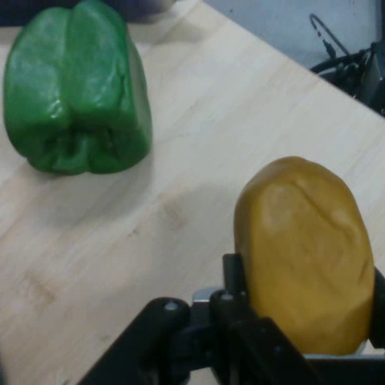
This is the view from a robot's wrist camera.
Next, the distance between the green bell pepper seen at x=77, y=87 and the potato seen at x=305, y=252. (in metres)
0.136
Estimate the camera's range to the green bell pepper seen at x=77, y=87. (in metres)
0.228
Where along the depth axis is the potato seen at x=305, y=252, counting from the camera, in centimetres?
14.9
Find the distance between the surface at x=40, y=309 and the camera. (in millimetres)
249
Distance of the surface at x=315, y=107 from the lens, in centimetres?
28.4
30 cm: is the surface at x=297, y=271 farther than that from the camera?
no
